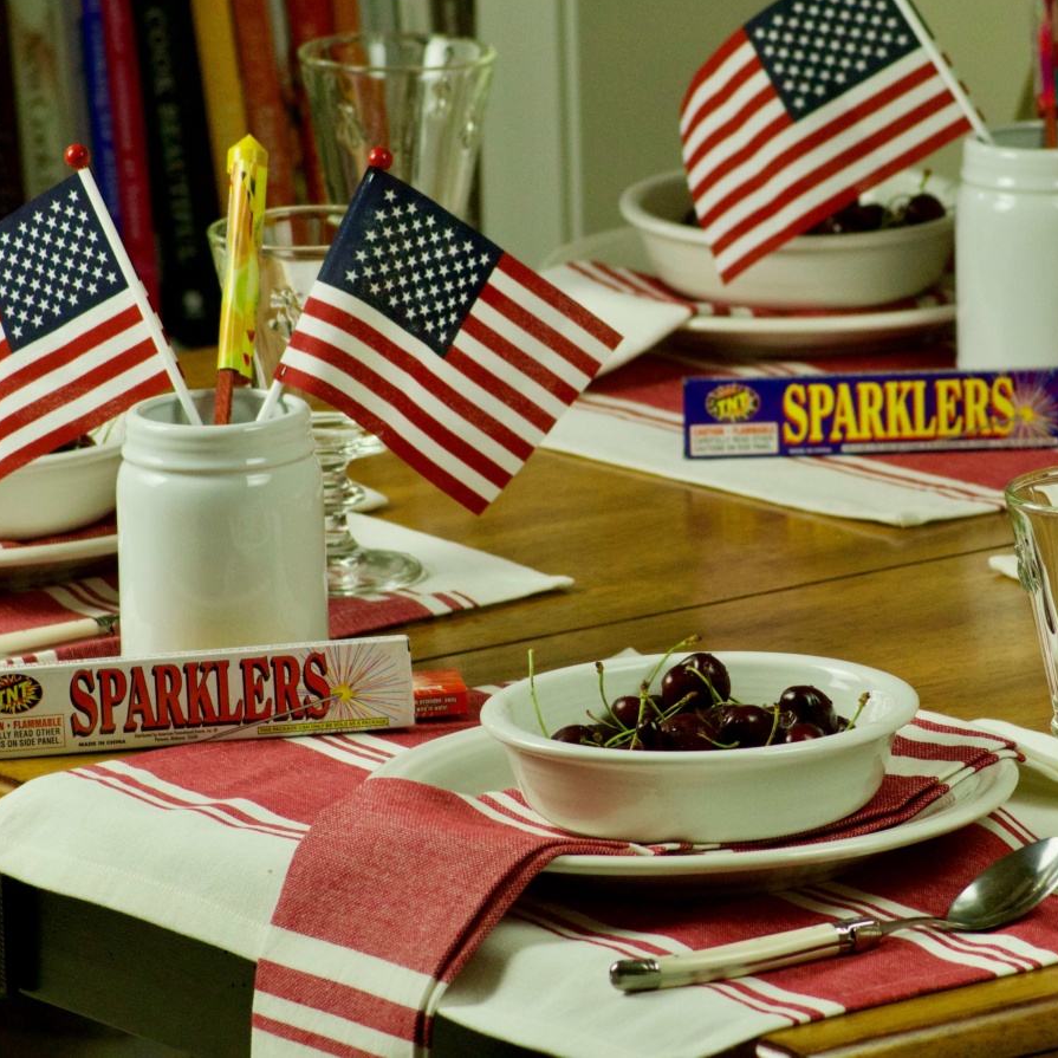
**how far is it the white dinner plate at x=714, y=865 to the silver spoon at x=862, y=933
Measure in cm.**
Around 5.7 cm, point to point.

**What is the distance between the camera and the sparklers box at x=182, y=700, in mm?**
1439 mm, roughly.

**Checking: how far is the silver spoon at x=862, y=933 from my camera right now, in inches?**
Approximately 47.8 in.

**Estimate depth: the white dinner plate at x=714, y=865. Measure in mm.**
1236 mm or so.

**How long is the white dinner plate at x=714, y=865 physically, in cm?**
It's about 21.5 cm long.

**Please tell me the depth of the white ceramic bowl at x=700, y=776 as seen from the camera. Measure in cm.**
Close to 124.8 cm.

